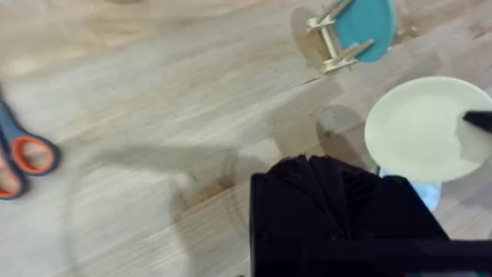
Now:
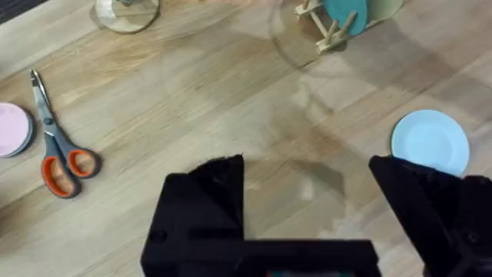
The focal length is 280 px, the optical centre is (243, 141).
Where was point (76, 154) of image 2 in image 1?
[25, 142]
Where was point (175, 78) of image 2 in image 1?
[168, 68]
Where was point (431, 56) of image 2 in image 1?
hidden
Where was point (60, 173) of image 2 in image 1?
[1, 166]
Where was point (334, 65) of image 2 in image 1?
[337, 86]
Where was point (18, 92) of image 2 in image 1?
out of view
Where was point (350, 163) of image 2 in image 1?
hidden
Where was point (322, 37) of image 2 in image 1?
[329, 56]
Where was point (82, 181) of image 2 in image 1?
[32, 178]
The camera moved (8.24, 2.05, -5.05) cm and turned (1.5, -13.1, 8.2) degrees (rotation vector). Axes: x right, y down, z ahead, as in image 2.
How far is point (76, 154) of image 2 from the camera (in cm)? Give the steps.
Match in image 1: (25, 142)
Lens distortion: small
Without the rotation = (25, 142) rotated by (-1.5, 13.1, -8.2) degrees = (116, 172)
Parallax in x = 116 - 76 = 40 px
Pixels from centre = 116 - 243 = -127 px
Depth = (focal length * move right - pixels from centre * move ahead) / parallax = (280 * 8.24 - (-127) * (-5.05)) / 40 = (2307.2 - 641.35) / 40 = 1665.85 / 40 = 41.6 cm
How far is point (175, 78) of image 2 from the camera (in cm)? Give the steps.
Match in image 1: (168, 68)
Lens distortion: small
Without the rotation = (168, 68) rotated by (-1.5, 13.1, -8.2) degrees = (225, 85)
Parallax in x = 225 - 175 = 50 px
Pixels from centre = 225 - 243 = -18 px
Depth = (focal length * move right - pixels from centre * move ahead) / parallax = (280 * 8.24 - (-18) * (-5.05)) / 50 = (2307.2 - 90.9) / 50 = 2216.3 / 50 = 44.3 cm
